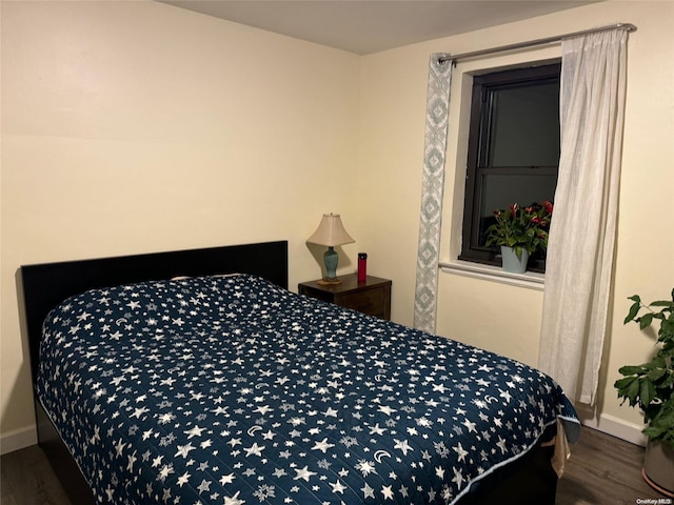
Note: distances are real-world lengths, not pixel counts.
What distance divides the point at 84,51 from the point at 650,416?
3175mm

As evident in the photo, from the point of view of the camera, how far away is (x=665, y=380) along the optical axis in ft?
6.89

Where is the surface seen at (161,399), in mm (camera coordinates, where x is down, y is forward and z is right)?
(496, 1638, -592)

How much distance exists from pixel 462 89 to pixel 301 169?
3.90 ft

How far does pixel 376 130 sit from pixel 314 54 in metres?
0.70

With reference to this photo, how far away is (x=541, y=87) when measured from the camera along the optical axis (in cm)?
300

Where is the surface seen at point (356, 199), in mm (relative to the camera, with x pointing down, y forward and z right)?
(-417, 3805, 153)

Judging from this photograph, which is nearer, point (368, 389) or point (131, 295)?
point (368, 389)

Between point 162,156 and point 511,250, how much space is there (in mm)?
2133

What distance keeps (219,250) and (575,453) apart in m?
2.26

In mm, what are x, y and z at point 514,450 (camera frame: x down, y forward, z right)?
(687, 1679, 614)

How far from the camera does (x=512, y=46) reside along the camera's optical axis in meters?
2.79

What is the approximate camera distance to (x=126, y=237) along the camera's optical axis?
8.65 feet

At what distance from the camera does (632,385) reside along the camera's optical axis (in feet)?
6.97

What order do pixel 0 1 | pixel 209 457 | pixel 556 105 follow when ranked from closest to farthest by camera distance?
pixel 209 457 → pixel 0 1 → pixel 556 105

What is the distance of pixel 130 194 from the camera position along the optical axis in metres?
2.63

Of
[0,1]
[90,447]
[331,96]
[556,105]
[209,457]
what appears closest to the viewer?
[209,457]

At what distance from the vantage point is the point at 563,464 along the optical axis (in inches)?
77.9

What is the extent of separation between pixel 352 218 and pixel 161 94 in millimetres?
1677

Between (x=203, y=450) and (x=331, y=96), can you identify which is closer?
(x=203, y=450)

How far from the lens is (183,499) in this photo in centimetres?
122

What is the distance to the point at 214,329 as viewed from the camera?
2.36m

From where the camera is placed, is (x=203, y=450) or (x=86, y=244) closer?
(x=203, y=450)
